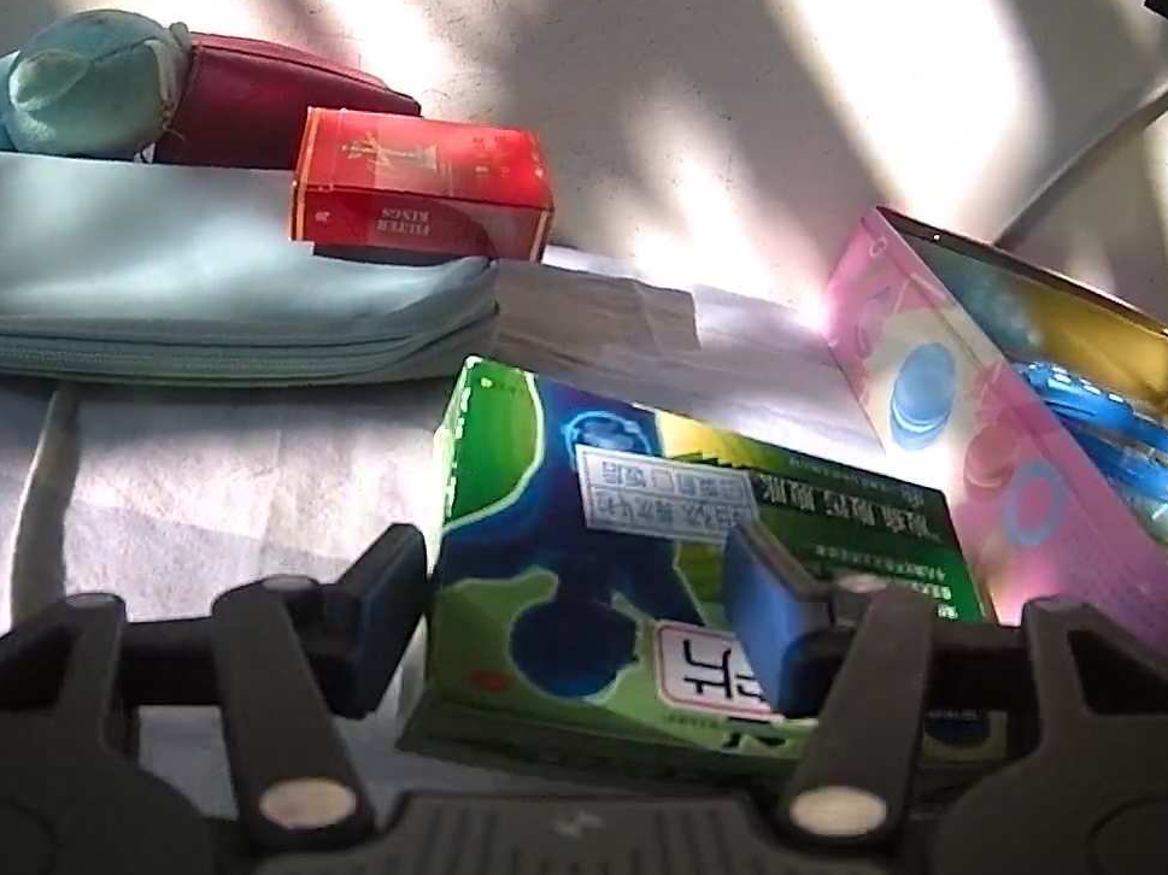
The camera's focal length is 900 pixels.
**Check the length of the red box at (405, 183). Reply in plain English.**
Physically, the red box at (405, 183) is about 0.086m in length.

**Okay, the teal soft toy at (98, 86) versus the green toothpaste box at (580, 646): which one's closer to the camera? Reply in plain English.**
In the depth comparison of the teal soft toy at (98, 86) and the green toothpaste box at (580, 646), the closer one is the green toothpaste box.

